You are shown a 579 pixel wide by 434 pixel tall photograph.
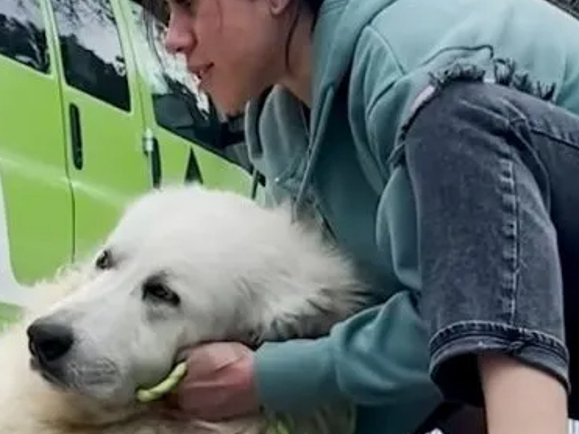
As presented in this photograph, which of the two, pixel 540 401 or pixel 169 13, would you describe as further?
pixel 169 13

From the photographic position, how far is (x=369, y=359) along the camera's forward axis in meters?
2.46

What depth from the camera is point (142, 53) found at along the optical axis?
6.89 metres

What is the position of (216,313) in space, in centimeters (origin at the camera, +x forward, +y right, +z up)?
(266, -11, -14)

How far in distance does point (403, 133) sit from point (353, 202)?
428mm

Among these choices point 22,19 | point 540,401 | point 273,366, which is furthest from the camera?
point 22,19

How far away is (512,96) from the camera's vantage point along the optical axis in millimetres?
2306

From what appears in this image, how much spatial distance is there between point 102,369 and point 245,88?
0.51 m

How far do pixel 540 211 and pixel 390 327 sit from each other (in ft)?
0.98

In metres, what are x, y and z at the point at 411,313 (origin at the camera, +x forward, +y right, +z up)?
(2.41, 0.16, -0.12)

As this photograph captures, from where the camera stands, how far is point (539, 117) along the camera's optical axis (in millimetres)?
2308

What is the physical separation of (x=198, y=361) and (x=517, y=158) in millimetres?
605

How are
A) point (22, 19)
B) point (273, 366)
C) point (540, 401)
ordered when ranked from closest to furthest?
point (540, 401)
point (273, 366)
point (22, 19)

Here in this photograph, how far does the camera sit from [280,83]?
2818 millimetres

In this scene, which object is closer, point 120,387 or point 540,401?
point 540,401

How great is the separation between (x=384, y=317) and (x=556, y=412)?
1.16ft

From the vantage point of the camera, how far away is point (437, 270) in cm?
222

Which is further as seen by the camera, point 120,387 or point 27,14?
point 27,14

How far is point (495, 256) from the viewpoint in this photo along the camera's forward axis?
7.17ft

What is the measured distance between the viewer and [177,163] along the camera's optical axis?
7.05 meters

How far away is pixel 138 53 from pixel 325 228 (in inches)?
163

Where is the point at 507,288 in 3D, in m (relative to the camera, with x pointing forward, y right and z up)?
(2.17, 0.25, -0.08)

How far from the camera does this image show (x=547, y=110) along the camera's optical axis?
2333 mm
